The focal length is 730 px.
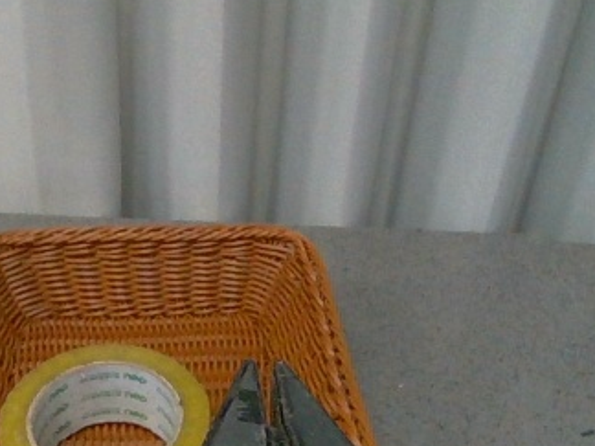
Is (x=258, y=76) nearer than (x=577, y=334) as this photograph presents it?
No

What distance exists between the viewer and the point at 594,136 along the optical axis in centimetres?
68.3

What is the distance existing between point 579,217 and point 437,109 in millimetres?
171

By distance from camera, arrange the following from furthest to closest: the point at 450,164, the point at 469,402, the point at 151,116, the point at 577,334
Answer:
the point at 450,164 > the point at 151,116 > the point at 577,334 > the point at 469,402

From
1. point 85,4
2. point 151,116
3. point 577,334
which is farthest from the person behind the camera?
point 151,116

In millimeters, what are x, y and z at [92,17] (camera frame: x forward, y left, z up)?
(546, 157, 159)

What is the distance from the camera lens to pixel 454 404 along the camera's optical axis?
1.634 ft

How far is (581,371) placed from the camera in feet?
1.78

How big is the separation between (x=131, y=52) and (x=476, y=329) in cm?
34.8

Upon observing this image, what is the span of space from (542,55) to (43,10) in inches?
15.51

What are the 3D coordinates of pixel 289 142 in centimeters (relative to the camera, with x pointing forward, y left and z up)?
(67.1, 0.9, 7.3)

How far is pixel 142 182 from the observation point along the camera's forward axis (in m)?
0.66

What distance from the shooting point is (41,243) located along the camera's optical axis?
0.49 meters

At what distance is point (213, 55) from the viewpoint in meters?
0.58

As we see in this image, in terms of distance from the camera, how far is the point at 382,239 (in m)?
0.68

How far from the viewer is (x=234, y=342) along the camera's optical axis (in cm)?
50.9

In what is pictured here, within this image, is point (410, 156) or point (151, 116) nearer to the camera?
point (151, 116)

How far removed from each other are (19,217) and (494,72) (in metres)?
0.43

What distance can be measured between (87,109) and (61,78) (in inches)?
1.40

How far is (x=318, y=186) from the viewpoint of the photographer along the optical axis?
26.92 inches

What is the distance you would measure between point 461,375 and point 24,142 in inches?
15.58

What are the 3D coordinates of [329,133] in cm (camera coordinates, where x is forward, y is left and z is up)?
(65.4, -2.6, 7.9)

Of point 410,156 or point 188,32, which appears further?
point 410,156
